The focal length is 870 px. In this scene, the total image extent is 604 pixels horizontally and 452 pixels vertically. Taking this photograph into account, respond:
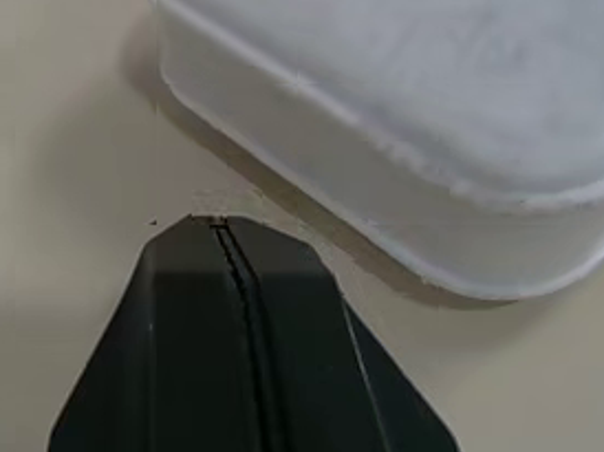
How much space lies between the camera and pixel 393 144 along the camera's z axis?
11.9 centimetres

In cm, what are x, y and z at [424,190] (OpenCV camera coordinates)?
(1.6, -0.5, 12.0)

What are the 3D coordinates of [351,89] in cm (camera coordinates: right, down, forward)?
(0.6, -1.9, 12.1)

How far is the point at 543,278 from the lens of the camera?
0.132 meters

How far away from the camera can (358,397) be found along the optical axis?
6.6cm

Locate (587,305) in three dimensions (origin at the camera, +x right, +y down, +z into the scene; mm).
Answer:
(42, 12, 140)

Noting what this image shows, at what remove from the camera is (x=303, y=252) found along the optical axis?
81mm

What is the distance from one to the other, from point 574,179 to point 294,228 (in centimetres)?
5.1

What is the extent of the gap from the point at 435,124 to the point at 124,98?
7.5 centimetres

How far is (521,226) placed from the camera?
11.8 cm

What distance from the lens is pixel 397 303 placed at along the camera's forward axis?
0.463 ft

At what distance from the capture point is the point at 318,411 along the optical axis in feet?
0.209

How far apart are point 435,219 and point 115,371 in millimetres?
65

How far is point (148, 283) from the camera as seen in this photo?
7.3 cm

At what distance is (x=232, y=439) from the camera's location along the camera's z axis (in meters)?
0.061
